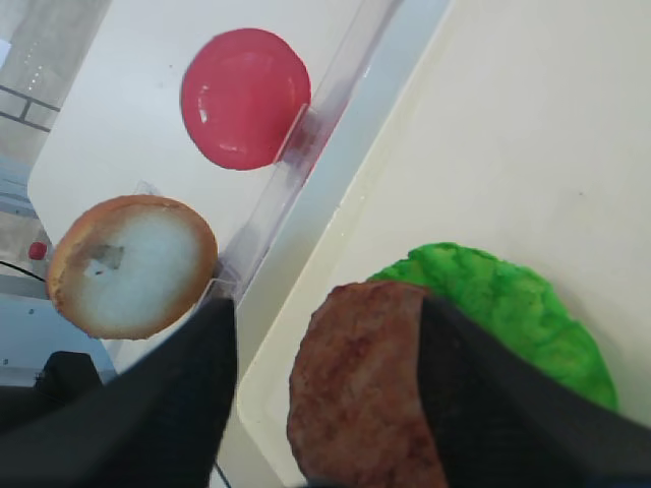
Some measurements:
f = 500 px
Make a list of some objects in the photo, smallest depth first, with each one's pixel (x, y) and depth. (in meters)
1. green toy lettuce: [515, 304]; 0.186 m
2. red toy tomato slice: [243, 93]; 0.277 m

